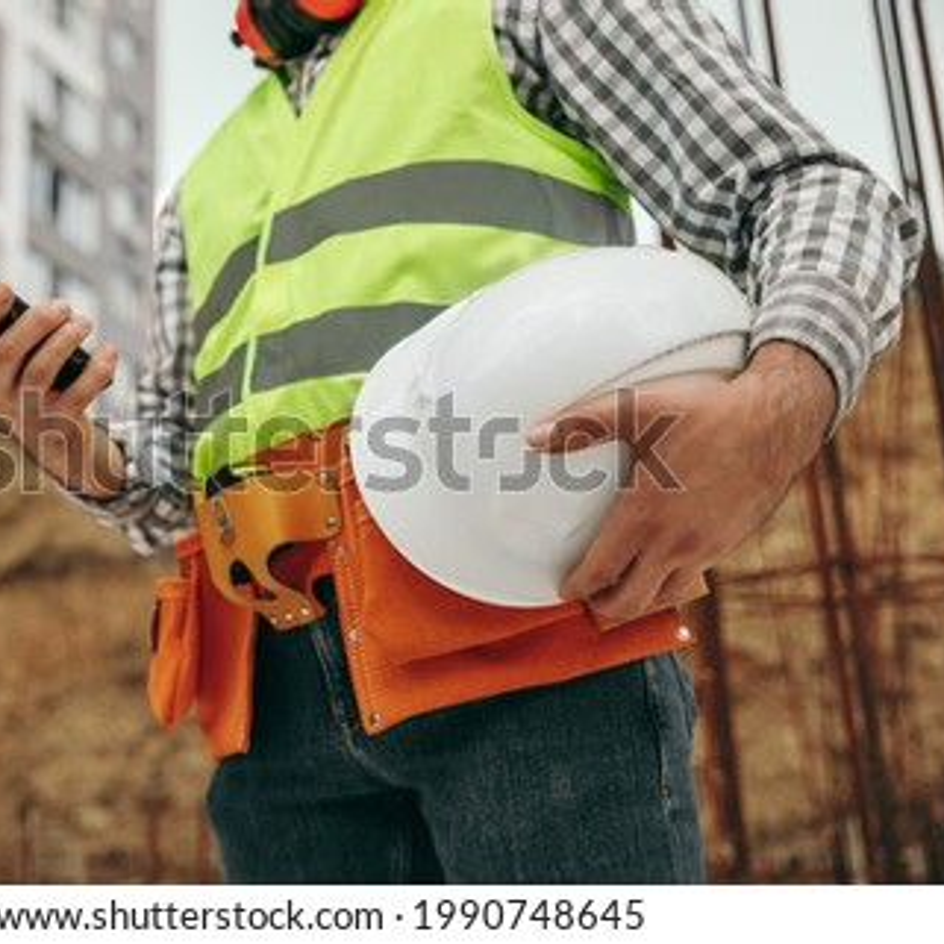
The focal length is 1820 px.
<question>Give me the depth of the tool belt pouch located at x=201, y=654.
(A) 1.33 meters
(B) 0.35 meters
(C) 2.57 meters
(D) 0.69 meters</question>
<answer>A</answer>
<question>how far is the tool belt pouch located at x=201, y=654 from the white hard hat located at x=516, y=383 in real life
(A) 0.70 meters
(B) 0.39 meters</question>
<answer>B</answer>
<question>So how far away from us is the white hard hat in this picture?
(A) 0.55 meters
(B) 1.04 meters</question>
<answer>B</answer>
